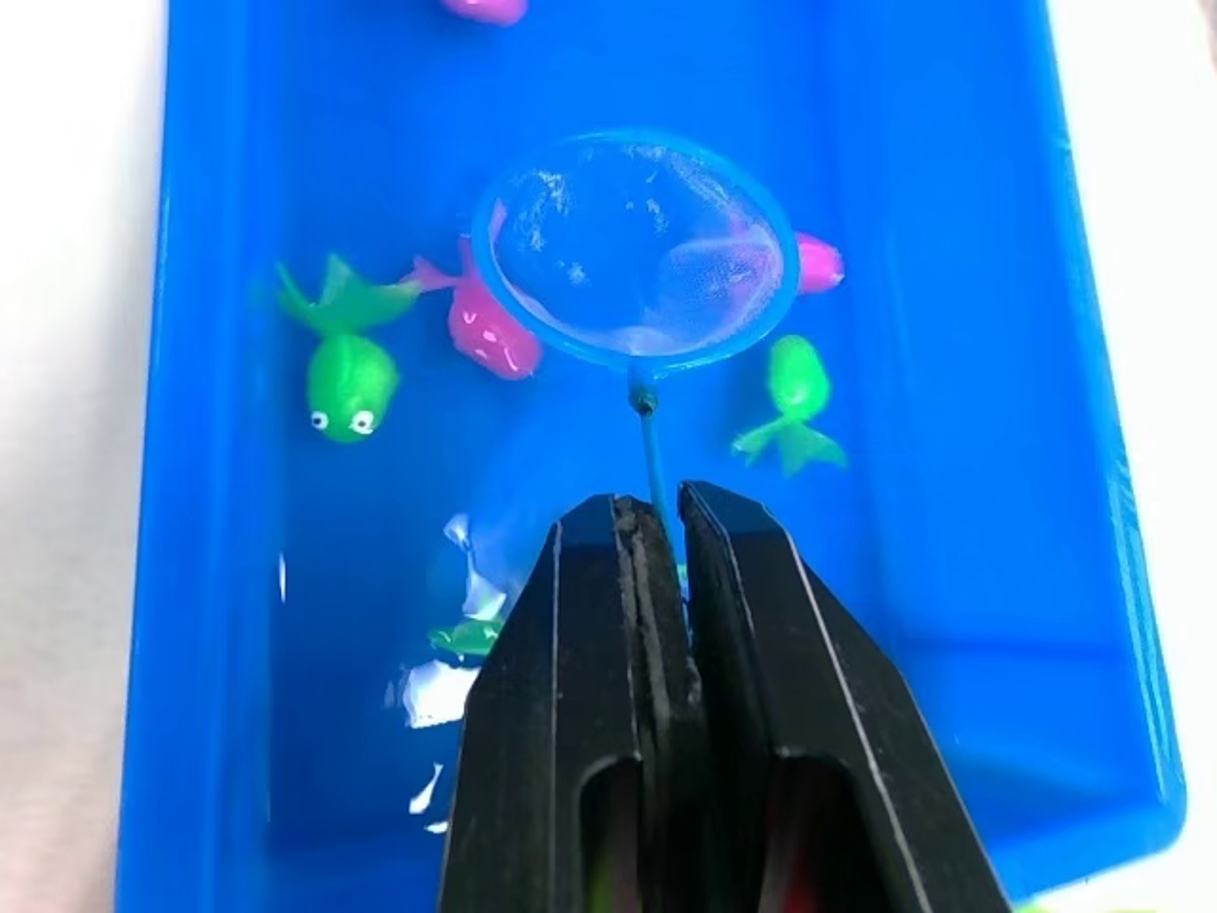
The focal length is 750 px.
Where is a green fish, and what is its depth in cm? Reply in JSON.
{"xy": [352, 371], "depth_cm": 15.6}
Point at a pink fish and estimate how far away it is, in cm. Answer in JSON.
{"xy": [487, 333], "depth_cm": 16.7}
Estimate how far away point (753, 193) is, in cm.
17.5
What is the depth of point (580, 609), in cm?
6.7
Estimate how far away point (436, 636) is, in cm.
16.0
